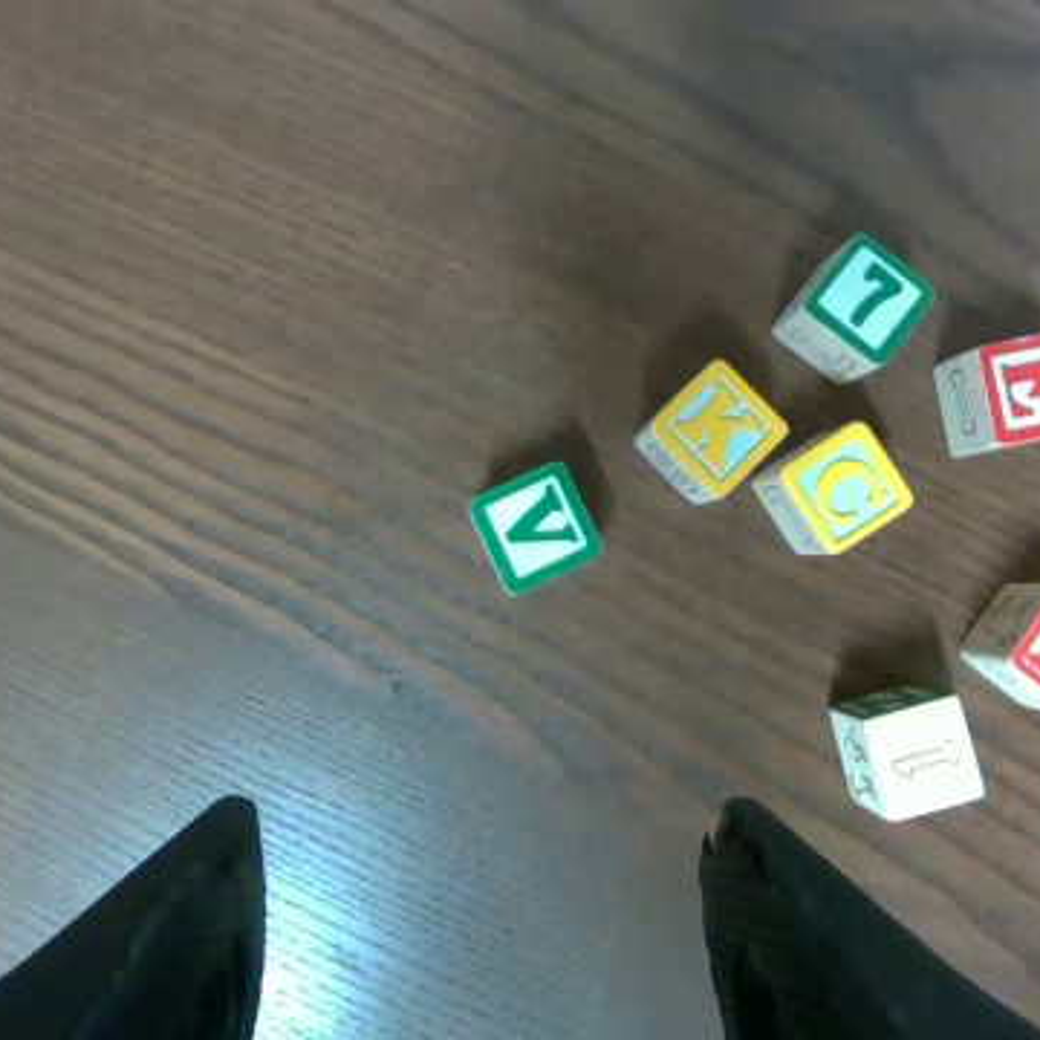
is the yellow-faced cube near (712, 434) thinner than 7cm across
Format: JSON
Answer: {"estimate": true}
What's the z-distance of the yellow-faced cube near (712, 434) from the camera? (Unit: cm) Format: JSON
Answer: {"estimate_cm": 27.1}
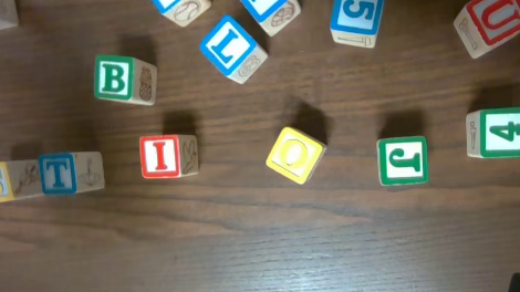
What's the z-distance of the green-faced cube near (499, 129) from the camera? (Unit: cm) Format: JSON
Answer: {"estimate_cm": 21.8}
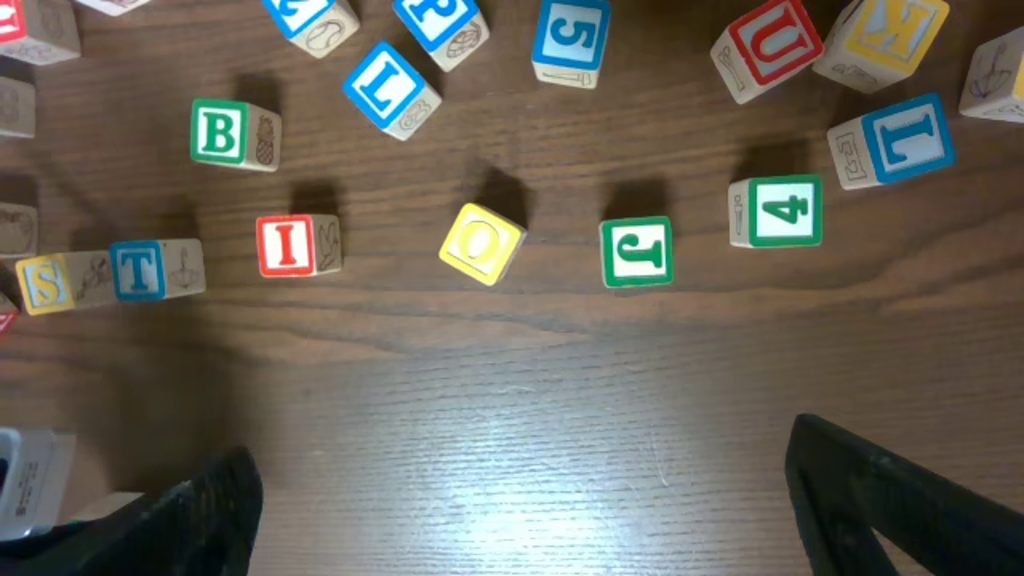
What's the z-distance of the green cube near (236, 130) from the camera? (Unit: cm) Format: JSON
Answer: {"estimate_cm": 24.9}
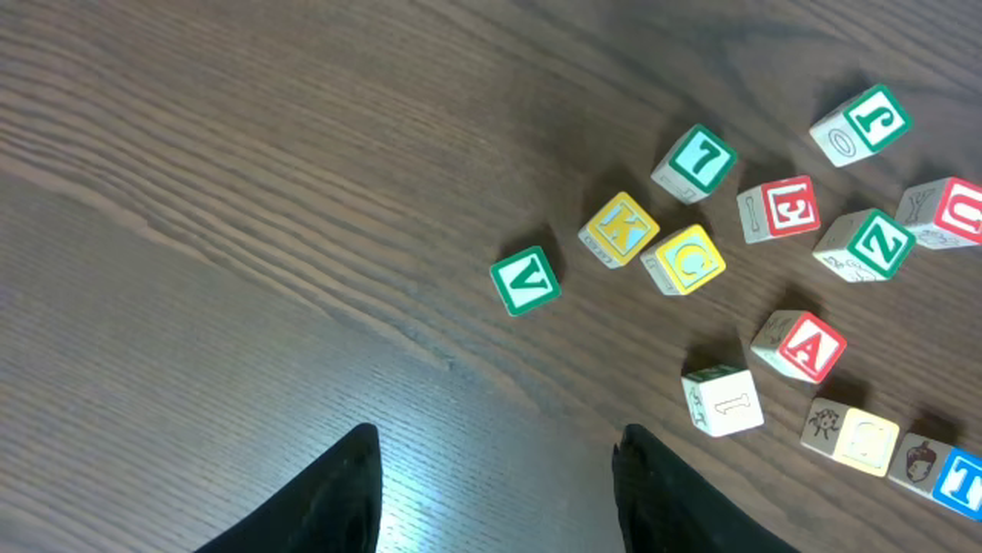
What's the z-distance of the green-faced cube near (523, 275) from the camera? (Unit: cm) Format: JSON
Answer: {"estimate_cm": 26.9}
